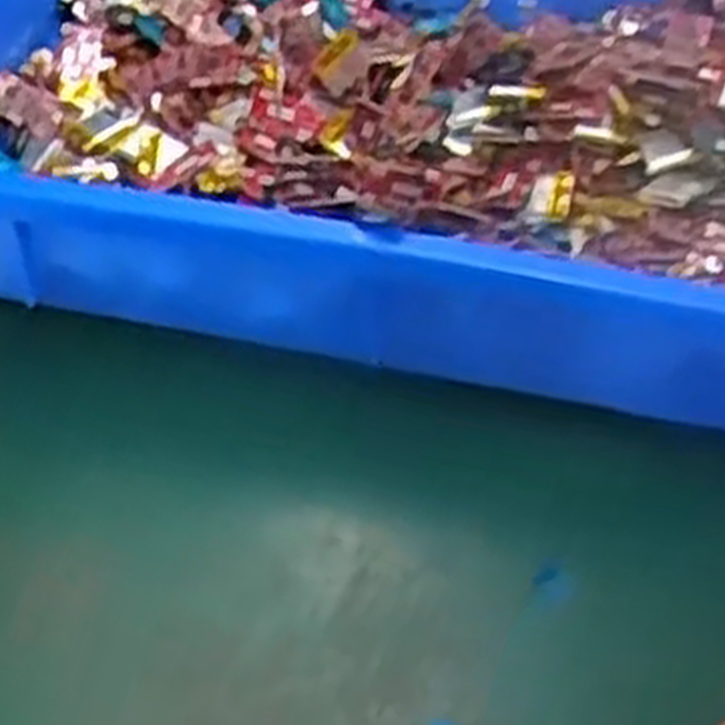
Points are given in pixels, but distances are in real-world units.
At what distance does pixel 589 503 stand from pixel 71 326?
19.3 cm

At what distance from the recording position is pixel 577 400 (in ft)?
1.593

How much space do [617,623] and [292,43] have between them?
24.7cm

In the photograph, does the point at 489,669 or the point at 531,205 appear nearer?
the point at 489,669

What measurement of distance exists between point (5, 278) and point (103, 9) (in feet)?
0.503

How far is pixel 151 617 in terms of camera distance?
0.414m

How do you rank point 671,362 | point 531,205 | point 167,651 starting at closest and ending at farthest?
point 167,651 < point 671,362 < point 531,205

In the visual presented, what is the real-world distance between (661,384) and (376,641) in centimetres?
13.1

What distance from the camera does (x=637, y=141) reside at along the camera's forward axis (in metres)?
0.553

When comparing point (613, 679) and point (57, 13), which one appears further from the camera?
point (57, 13)

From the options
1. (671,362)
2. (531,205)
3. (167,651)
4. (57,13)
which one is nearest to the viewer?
(167,651)

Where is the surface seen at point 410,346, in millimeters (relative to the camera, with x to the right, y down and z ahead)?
(16, -5, 484)

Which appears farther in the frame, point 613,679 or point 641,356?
point 641,356

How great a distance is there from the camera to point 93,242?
46.8cm

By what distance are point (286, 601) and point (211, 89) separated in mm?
220

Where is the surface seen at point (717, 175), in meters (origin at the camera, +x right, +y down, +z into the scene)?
(0.131, -0.068, 0.545)

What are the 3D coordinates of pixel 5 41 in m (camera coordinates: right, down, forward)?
(-0.146, -0.130, 0.578)

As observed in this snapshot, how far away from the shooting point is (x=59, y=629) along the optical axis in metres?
0.404

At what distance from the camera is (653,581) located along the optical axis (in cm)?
44.5

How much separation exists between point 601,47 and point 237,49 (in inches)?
5.51

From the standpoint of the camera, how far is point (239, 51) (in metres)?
0.534

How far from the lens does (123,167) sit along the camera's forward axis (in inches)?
20.53

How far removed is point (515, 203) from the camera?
0.543 meters
